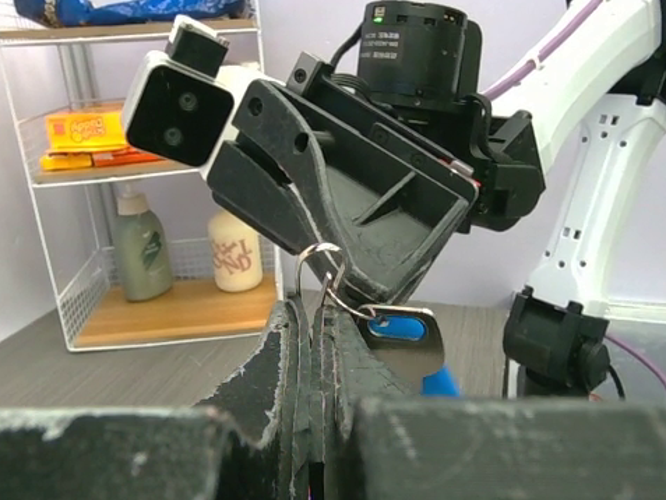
### Between the spot at (313, 164) and the spot at (250, 391), what's closest to the camera? Answer in a sentence.
The spot at (250, 391) is closest.

### What depth does the camera see the spot at (631, 232) at, in inches? Tell me briefly.
Looks like 30.5 inches.

### Depth check: is the spot at (649, 194) in front of the spot at (134, 59) from the camera's point of view? Reply YES or NO.
YES.

